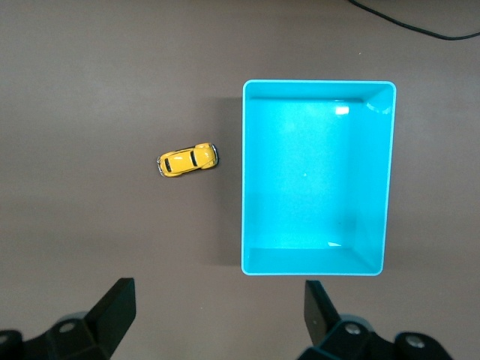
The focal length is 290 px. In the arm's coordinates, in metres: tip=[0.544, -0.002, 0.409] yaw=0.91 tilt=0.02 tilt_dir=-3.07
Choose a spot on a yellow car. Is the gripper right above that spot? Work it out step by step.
Yellow car: pixel (177, 163)
Going straight down, the gripper lands at: (237, 190)
Error right in the picture: about -0.108 m
Error up in the picture: about 0.056 m
Picture right, in the arm's axes = (cos(yaw), sin(yaw)) = (cos(0.91), sin(0.91)) = (0.614, 0.790)
Picture up, in the arm's axes = (-sin(yaw), cos(yaw)) = (-0.790, 0.614)
Move = error right * picture right + error up * picture up = -0.108 * (0.614, 0.790) + 0.056 * (-0.790, 0.614) = (-0.111, -0.051) m
Goal = tip + move = (0.544, -0.002) + (-0.111, -0.051) = (0.433, -0.053) m
Length of the move = sqrt((-0.111)^2 + (-0.051)^2) = 0.122 m
Lined up (within 0.02 m)? 0.122 >= 0.02, so no
